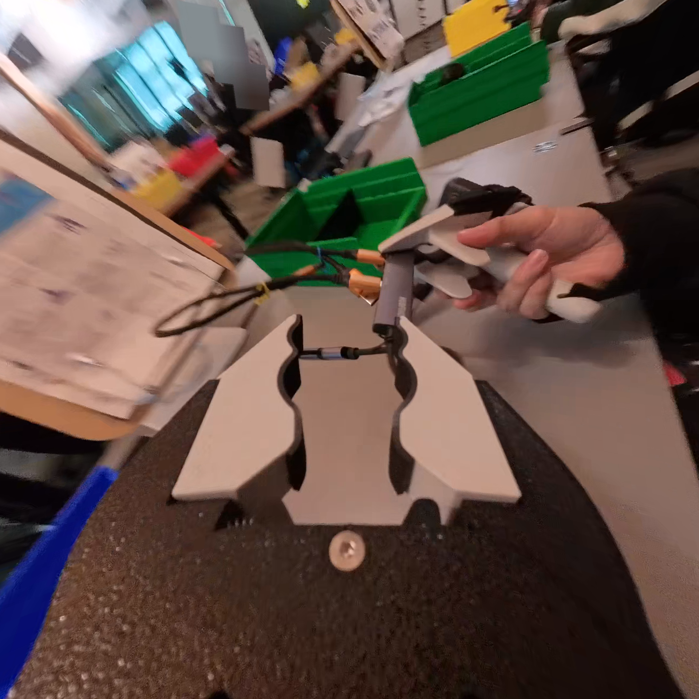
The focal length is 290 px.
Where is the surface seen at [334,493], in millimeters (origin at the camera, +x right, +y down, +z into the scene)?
(-16, 151, 308)

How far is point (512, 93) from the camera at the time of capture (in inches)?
25.31

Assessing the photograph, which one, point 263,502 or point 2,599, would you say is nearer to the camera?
point 263,502

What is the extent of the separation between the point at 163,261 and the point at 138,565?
0.515 meters

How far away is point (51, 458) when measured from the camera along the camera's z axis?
2087 mm

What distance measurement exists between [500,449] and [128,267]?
529mm

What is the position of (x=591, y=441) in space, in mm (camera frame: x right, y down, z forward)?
(198, 75, 240)

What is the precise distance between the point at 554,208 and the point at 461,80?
64.6 cm

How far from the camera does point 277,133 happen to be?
9.879 ft

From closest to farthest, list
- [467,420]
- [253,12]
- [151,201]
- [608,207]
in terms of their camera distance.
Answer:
1. [467,420]
2. [608,207]
3. [151,201]
4. [253,12]

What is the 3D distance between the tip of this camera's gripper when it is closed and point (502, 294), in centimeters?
14.9

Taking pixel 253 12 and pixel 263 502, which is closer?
pixel 263 502

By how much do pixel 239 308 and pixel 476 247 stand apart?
0.548 metres

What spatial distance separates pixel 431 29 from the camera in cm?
366.5

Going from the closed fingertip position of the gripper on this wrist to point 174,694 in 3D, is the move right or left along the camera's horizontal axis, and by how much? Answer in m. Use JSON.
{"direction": "left", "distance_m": 0.022}

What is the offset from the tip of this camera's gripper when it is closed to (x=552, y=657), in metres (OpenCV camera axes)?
(0.027, 0.056, -0.113)

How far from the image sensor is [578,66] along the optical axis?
0.802 meters

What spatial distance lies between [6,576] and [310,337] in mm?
2003

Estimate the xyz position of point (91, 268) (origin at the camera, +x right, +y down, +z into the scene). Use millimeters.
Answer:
(-355, -112, 403)

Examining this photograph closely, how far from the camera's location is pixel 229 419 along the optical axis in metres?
0.079

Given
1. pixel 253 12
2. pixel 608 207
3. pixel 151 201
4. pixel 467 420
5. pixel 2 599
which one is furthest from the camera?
pixel 253 12

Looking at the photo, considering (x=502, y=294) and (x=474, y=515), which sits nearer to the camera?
(x=474, y=515)

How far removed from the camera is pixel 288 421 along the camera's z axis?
3.12 inches

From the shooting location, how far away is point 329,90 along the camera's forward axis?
11.685 ft

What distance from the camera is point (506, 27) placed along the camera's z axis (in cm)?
104.0

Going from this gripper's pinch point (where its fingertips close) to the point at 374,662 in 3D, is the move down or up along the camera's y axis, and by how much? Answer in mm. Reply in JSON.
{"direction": "down", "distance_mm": 56}

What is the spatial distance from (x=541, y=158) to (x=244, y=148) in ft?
12.504
